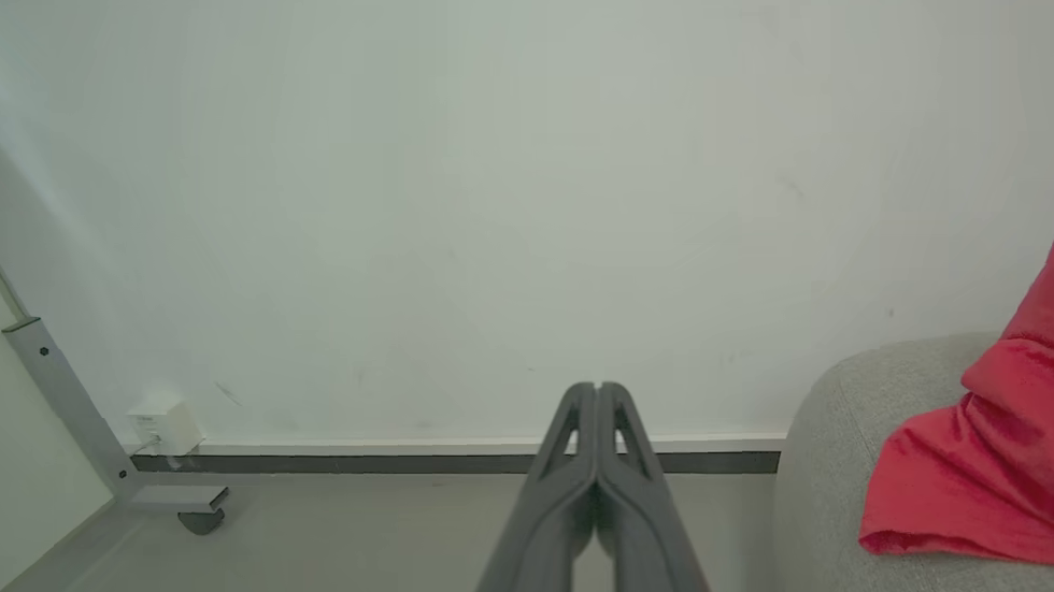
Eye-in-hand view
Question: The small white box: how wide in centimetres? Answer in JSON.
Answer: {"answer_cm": 9.3}

